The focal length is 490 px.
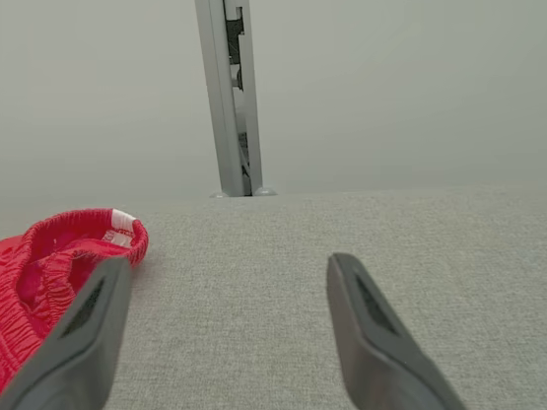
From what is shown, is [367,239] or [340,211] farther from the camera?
[340,211]

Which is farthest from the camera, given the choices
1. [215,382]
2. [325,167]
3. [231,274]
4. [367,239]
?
[325,167]

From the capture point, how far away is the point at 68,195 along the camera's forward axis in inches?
28.94

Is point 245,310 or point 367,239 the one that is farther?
point 367,239

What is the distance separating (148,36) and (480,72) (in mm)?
437

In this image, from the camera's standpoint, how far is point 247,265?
33.3 cm

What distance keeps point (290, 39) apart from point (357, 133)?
0.16 m

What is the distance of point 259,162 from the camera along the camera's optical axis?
28.45 inches

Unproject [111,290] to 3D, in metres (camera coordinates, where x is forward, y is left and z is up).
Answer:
(0.092, 0.031, -0.016)

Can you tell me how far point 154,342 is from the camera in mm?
267

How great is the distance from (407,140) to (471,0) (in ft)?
0.63

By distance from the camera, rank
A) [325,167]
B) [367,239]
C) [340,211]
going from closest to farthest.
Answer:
[367,239], [340,211], [325,167]

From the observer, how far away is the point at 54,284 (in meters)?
0.26

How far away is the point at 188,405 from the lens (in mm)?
229

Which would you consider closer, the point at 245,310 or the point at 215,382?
the point at 215,382

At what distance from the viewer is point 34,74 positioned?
25.44 inches

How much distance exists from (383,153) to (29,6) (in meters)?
0.53

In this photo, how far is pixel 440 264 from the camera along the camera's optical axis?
0.33m

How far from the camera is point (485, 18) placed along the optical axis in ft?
2.04

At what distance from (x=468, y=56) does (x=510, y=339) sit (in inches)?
18.81

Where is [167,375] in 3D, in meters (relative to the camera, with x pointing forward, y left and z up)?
(0.245, 0.054, -0.086)

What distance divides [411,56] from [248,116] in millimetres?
228

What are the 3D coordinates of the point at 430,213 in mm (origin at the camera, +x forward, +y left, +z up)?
(399, -121, -6)
